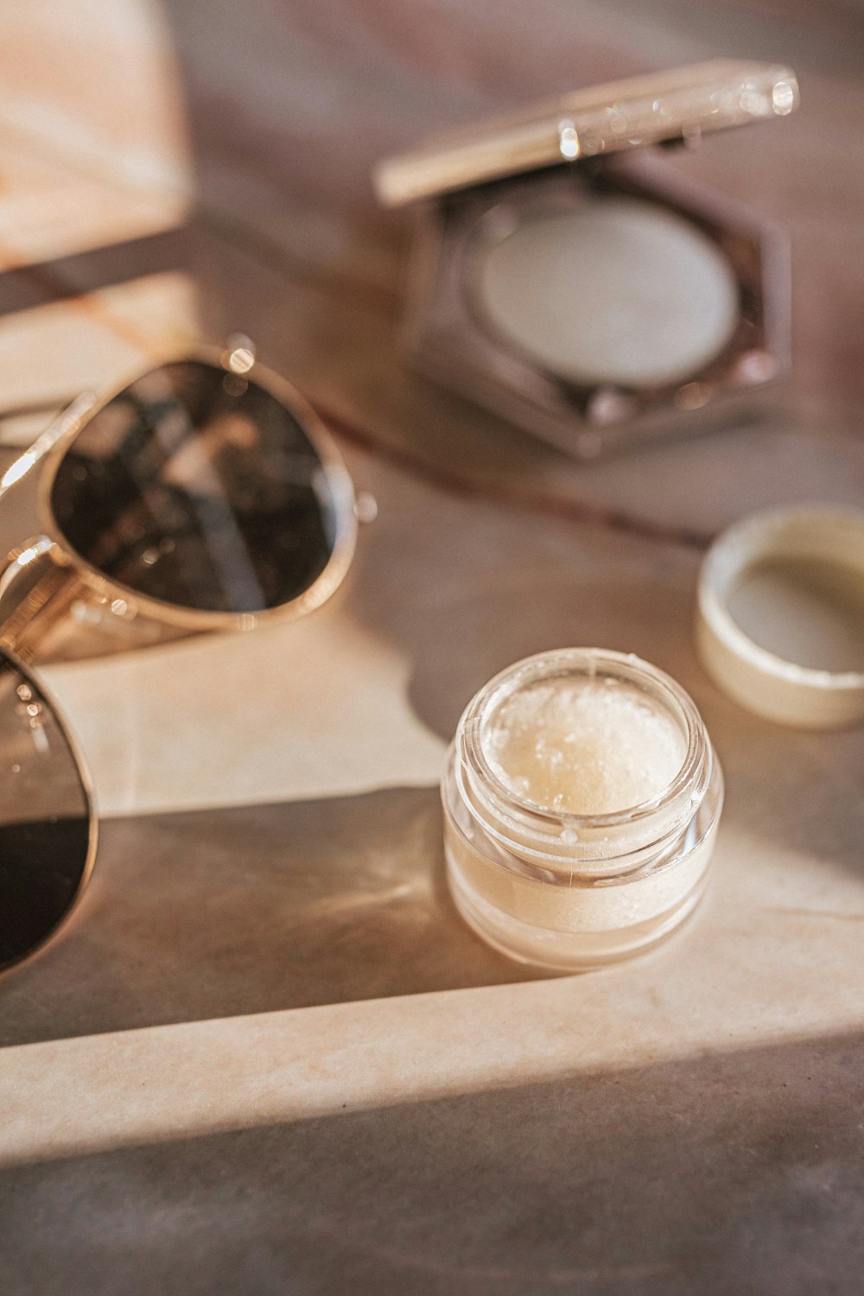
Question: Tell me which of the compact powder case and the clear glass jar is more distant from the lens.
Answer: the compact powder case

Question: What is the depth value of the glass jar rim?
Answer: 10.0 in

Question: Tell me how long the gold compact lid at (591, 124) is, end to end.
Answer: 3.0 in

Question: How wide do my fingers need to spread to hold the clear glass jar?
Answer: 1.5 in

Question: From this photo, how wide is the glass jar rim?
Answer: 1.4 in

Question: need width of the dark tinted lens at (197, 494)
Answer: 1.9 in

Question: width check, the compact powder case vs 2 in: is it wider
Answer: yes

